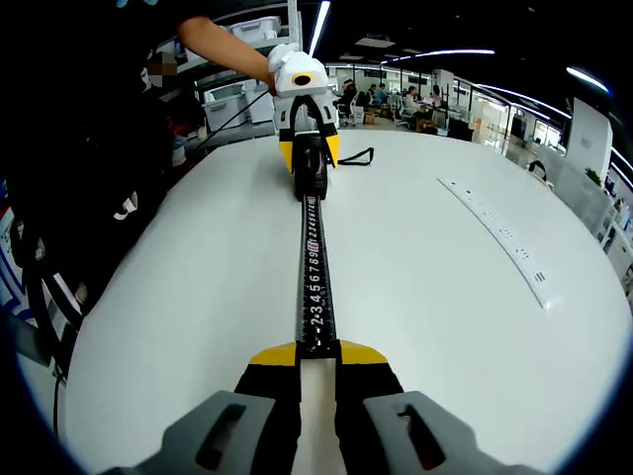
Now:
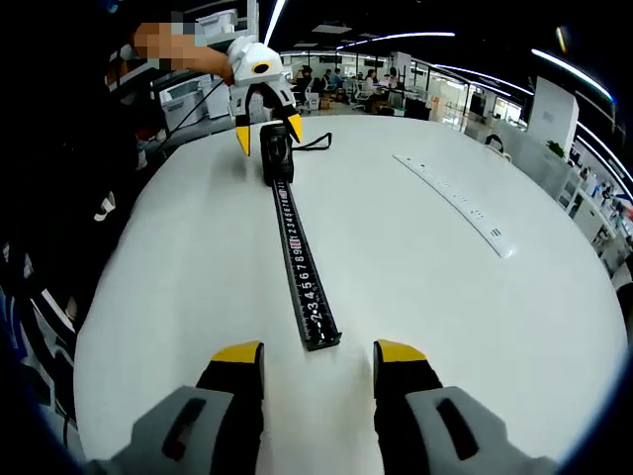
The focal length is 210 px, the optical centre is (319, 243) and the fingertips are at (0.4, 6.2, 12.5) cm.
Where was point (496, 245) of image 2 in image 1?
[538, 292]
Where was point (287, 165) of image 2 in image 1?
[320, 180]
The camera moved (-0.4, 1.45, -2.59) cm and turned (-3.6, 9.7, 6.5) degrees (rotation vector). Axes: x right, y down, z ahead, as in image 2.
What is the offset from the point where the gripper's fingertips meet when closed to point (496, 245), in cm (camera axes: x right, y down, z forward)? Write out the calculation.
Same point in image 1: (538, 292)
Lens distortion: too large to triangulate
Estimated depth ≈ 20.9 cm
Right of the camera ≈ 23.8 cm
Down from the camera ≈ 0.3 cm
From the fingertips = (right, down, depth) - fingertips = (23.8, 0.3, 20.9) - (0.4, 6.2, 12.5) = (23.4, -5.9, 8.4) cm
Between the fingers? no
